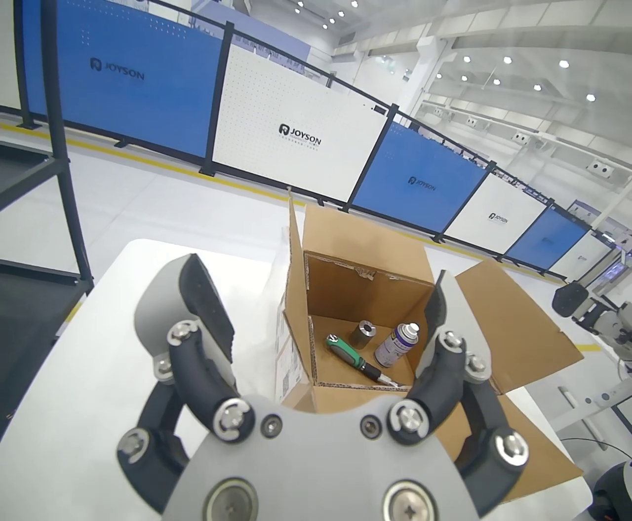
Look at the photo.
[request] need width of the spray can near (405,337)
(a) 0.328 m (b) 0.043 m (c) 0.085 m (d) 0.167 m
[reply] b
